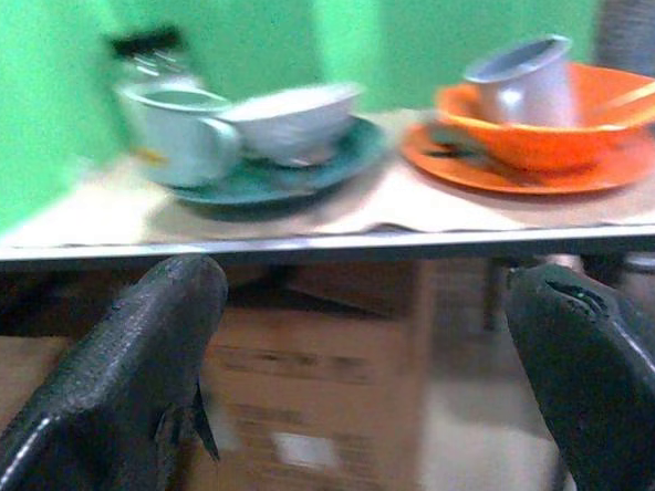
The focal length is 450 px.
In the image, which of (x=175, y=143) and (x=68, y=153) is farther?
(x=68, y=153)

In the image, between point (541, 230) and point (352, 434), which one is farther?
point (352, 434)

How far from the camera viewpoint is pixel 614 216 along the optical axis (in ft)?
1.020

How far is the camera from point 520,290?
0.303ft

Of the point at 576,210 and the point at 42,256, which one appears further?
the point at 42,256

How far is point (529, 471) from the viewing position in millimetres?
804

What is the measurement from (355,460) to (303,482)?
5.89 inches

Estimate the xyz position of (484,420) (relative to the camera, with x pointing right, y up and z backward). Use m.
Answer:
(0.305, -0.342, -0.871)

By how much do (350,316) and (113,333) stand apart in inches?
19.37

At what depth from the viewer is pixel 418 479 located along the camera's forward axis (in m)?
0.766

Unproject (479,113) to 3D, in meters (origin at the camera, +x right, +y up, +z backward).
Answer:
(0.139, 0.121, -0.407)

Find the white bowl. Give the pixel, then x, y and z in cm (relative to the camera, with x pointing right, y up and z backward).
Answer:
[297,116], at (-2.7, 11.4, -39.4)

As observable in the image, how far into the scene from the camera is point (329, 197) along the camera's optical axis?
0.399 m

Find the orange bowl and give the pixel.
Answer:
(548, 147)

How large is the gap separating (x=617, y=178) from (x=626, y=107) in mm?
85

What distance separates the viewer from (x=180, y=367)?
76 millimetres

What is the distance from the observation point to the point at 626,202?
0.321 meters

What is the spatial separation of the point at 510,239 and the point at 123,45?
47.8cm

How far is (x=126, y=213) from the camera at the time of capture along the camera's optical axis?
44.5 cm
